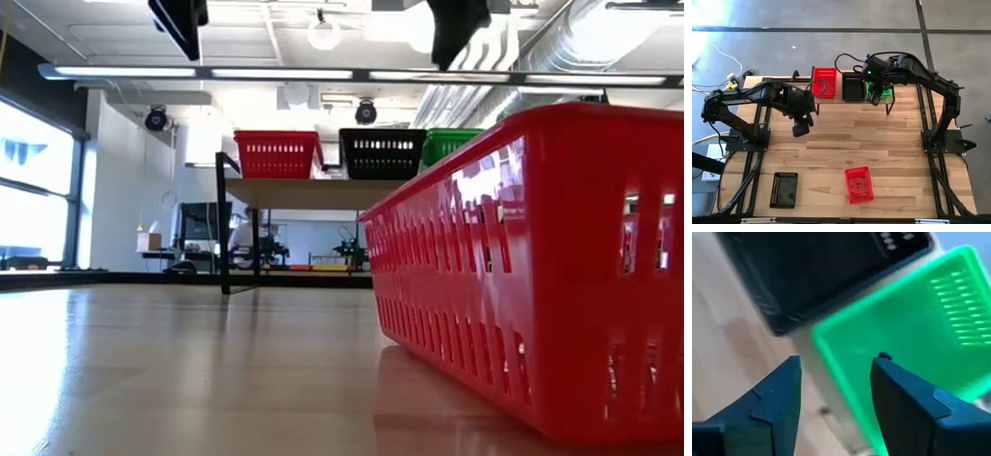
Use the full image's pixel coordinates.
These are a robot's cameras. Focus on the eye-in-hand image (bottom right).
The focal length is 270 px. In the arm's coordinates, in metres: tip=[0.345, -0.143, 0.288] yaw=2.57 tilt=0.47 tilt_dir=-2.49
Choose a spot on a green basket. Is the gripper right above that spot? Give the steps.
Green basket: at (915, 328)
Going straight down, the gripper lands at: (784, 349)
Offset right in the image: about 0.125 m
Offset up in the image: about 0.026 m
Image right, in the arm's axes = (cos(yaw), sin(yaw)) = (cos(2.57), sin(2.57)) = (-0.841, 0.541)
Image up, in the arm's axes = (-sin(yaw), cos(yaw)) = (-0.541, -0.841)
Move = offset right * image right + offset up * image up = 0.125 * (-0.841, 0.541) + 0.026 * (-0.541, -0.841) = (-0.119, 0.046) m
New position = tip + move = (0.345, -0.143) + (-0.119, 0.046) = (0.226, -0.097) m
Distance to move = sqrt((-0.119)^2 + 0.046^2) = 0.128 m
Lined up (within 0.02 m)? 0.128 >= 0.02, so no
